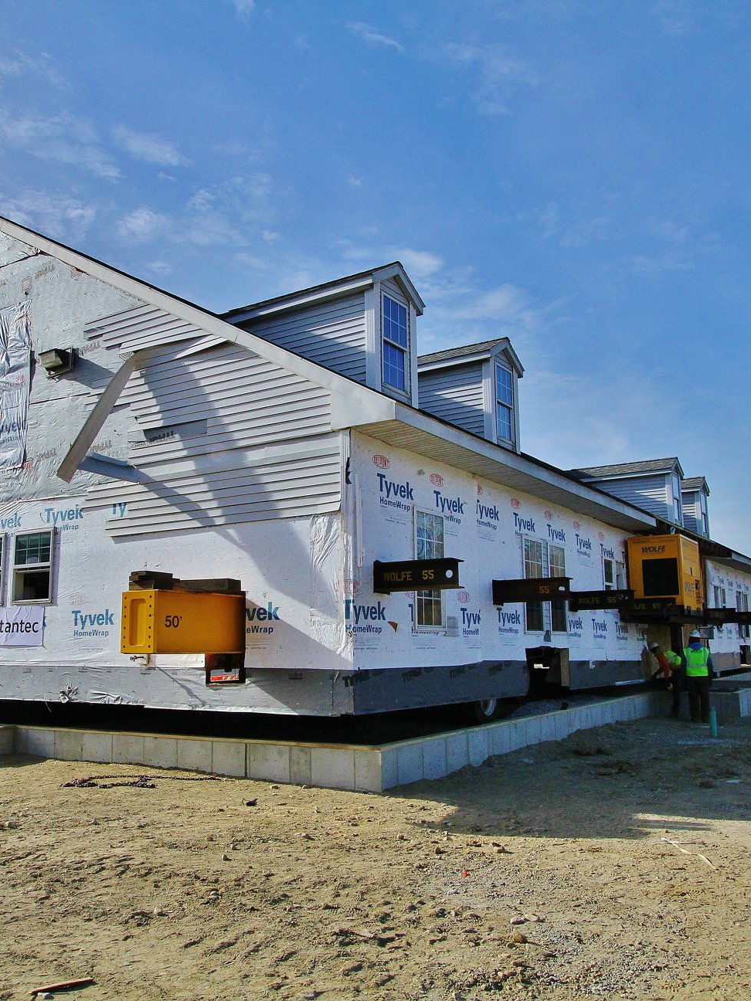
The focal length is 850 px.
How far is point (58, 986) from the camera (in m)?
4.098
